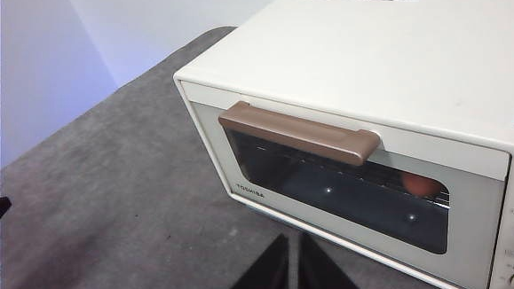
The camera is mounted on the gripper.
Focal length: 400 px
Quick check: width of the beige handle seen at [297, 133], in inches? Use a full sentence.
Answer:
The real-world width of the beige handle seen at [297, 133] is close to 1.0 inches.
What distance is the beige handle seen at [297, 133] from the camera at, in inches? Use a full sentence.
Answer:
From where the picture was taken, the beige handle seen at [297, 133] is about 11.6 inches away.
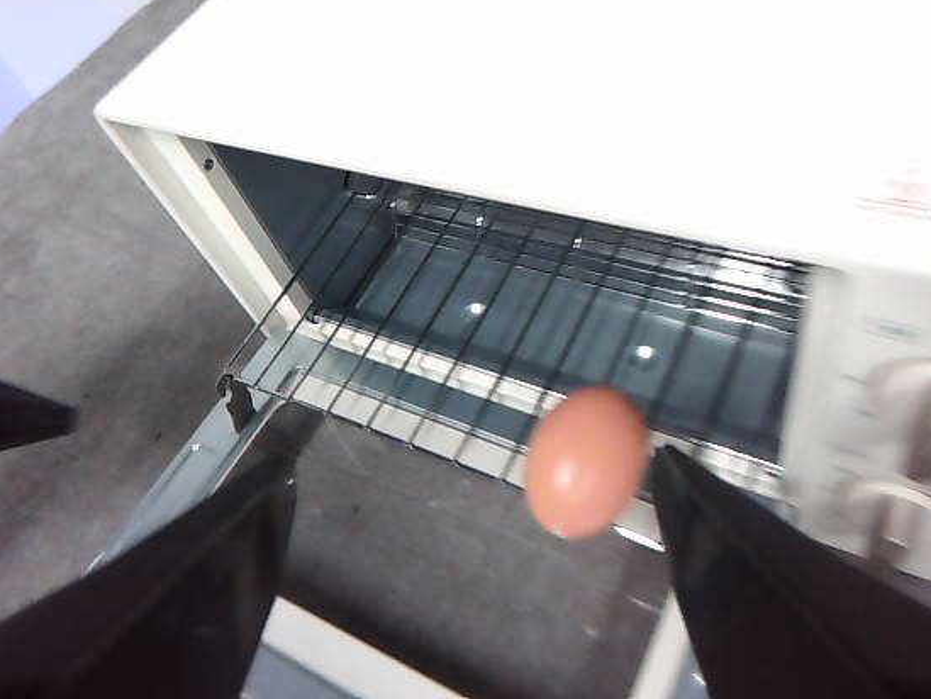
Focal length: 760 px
Quick check: width of the egg seen at [587, 464], in inches? Use a full sentence.
Answer:
The real-world width of the egg seen at [587, 464] is close to 2.5 inches.
What distance is the oven seen at [629, 73] from the camera at, in inches? Use a full sentence.
Answer:
From where the picture was taken, the oven seen at [629, 73] is about 10.0 inches away.
